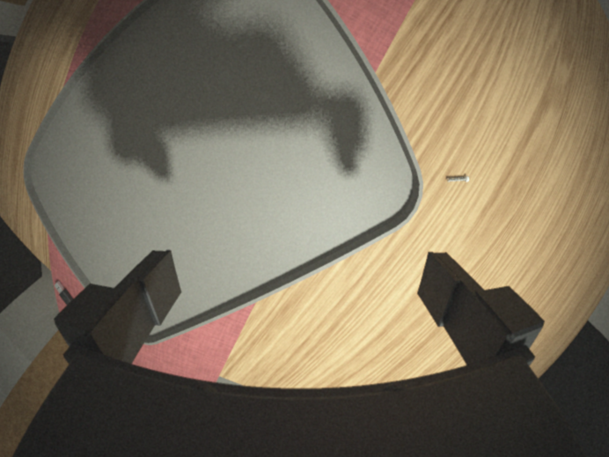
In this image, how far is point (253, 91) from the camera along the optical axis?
13.0 centimetres

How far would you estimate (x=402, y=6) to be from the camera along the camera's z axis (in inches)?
4.33

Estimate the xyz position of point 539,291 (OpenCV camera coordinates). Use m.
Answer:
(0.315, 0.085, 0.215)

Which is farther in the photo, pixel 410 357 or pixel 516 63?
pixel 410 357

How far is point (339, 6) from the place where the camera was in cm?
11.2

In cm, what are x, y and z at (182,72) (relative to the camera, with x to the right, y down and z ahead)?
(-7.8, -9.9, 12.2)

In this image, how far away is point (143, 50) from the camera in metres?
0.111

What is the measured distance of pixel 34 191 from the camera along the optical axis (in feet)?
0.452

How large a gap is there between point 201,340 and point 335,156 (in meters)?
0.203

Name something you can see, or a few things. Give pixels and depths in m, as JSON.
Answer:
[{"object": "USB stick", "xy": [63, 293], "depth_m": 0.179}, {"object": "tray", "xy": [222, 150], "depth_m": 0.143}, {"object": "bolt", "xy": [458, 179], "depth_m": 0.154}]

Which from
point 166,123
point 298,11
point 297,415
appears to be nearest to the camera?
point 297,415

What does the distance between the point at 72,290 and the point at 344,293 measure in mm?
296

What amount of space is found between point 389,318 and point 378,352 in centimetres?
4.9

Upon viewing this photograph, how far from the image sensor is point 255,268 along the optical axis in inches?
6.88

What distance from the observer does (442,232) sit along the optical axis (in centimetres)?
17.4

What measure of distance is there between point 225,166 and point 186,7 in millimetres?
120

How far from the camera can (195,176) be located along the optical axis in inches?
5.83

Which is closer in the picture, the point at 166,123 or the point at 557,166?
the point at 166,123
